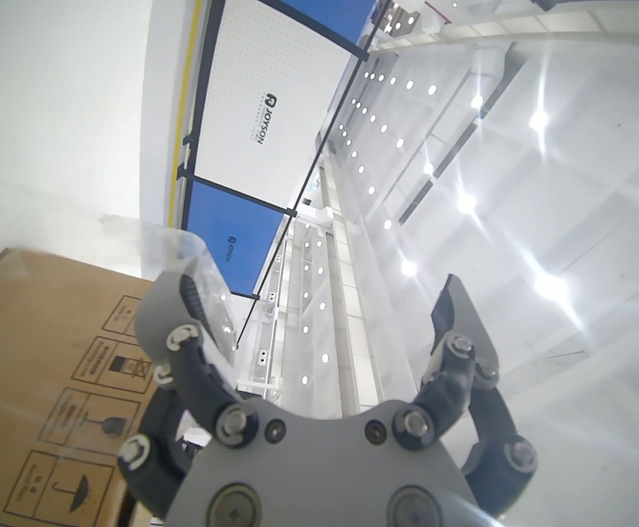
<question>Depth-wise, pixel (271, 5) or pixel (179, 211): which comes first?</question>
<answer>pixel (271, 5)</answer>
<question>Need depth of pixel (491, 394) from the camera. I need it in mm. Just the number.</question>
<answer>73</answer>
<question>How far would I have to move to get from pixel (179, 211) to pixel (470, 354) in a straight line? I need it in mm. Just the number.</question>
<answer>2891</answer>
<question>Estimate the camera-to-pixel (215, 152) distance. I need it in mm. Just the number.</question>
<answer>2120</answer>
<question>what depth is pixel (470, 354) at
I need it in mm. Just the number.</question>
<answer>77</answer>
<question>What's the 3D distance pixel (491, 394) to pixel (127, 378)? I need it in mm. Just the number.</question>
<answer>214</answer>
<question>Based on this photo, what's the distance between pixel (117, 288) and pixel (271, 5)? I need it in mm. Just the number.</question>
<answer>2289</answer>
